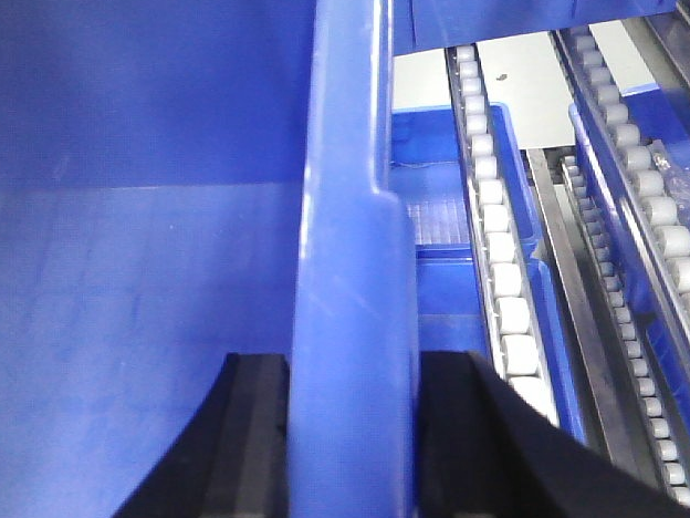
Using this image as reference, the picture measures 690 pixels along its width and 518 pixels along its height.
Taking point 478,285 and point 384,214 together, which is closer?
point 384,214

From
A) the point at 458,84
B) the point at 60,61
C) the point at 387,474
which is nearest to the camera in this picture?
the point at 387,474

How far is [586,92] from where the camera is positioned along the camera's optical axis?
1.979 ft

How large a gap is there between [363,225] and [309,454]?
4.1 centimetres

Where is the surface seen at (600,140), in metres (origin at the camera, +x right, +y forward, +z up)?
(0.266, 0.572, 0.124)

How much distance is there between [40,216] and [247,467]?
0.980 ft

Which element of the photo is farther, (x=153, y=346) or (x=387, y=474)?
(x=153, y=346)

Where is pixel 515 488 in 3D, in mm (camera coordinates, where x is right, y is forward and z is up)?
(23, 76, -31)

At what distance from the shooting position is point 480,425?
9.1 centimetres

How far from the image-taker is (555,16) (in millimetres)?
577

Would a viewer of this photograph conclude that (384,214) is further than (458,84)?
No

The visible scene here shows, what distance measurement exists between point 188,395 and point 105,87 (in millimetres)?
151

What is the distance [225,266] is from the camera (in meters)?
0.30

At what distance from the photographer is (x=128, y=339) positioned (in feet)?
0.95

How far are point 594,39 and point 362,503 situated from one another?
28.05 inches

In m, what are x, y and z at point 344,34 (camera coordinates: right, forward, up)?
(0.000, 0.120, 0.050)

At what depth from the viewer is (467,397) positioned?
9.7 centimetres

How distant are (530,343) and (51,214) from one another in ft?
1.14

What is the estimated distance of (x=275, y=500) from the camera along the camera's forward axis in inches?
3.07

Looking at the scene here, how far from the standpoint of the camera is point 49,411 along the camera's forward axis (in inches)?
11.03

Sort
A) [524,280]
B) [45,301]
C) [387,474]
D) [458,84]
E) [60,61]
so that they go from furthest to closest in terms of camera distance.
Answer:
[458,84], [524,280], [45,301], [60,61], [387,474]

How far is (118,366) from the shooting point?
0.28 m

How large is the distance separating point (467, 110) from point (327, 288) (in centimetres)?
55.8
